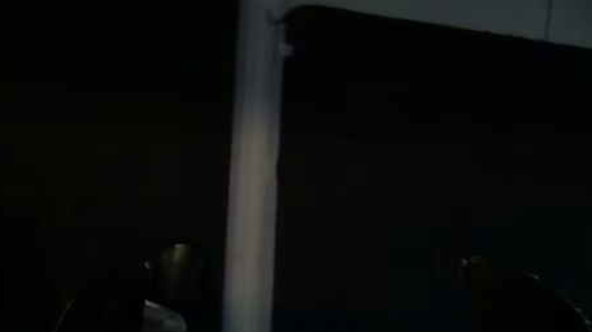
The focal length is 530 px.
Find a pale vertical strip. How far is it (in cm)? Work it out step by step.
Location: (248, 244)
Endpoints: (224, 251), (274, 254)
Size in pixels = sqrt((274 - 224)^2 + (254 - 251)^2) = 50 px
Real size ≈ 6.4 cm
Depth = focal length * real size / size in pixels = 530 * 6.4 / 50 = 67.8 cm
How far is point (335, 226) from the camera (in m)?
0.689
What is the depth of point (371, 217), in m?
0.692
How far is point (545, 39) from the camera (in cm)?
75.9
